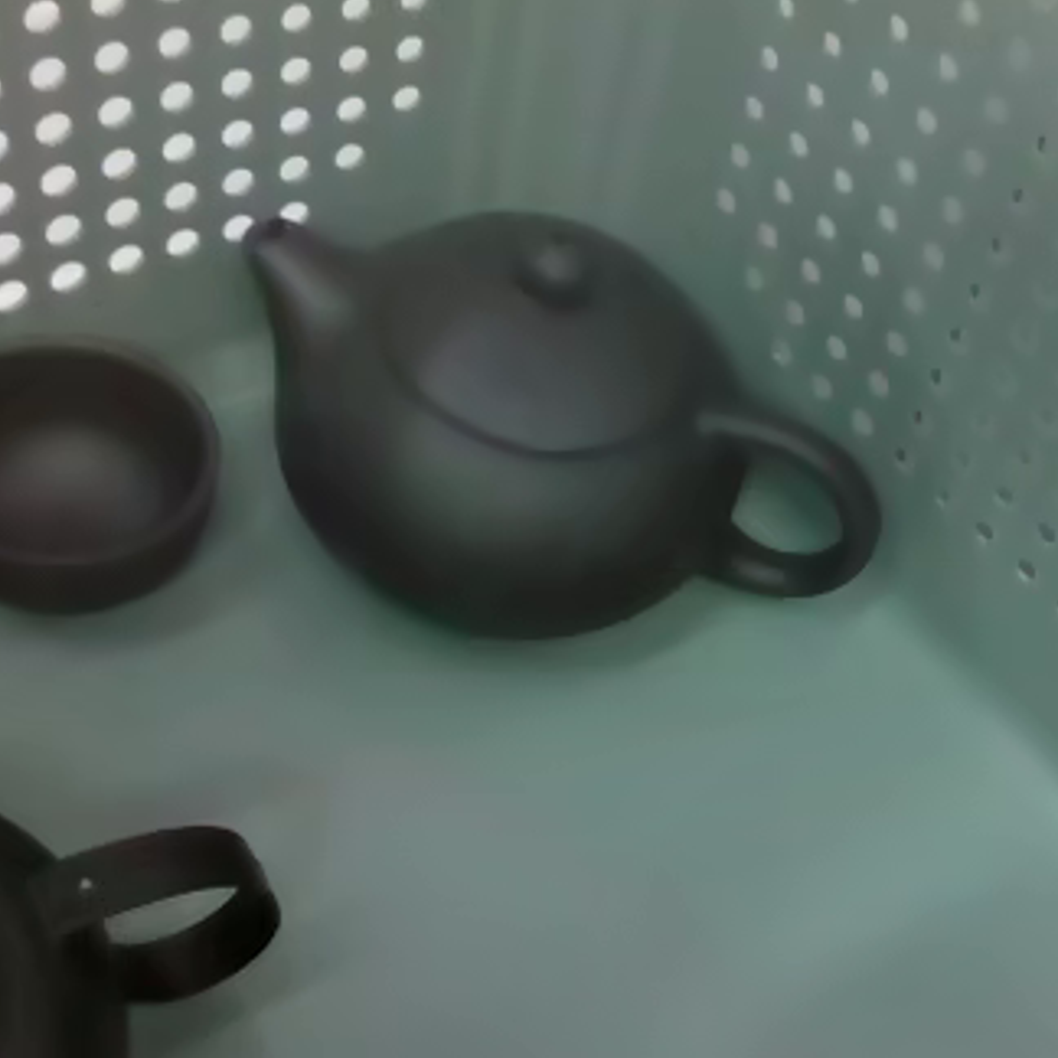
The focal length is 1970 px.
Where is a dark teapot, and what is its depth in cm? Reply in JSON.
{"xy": [517, 439], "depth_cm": 32.0}
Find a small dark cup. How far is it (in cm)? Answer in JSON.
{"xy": [60, 458], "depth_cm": 32.7}
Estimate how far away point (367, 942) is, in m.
0.318
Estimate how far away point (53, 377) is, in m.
0.331
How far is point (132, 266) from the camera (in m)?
0.335
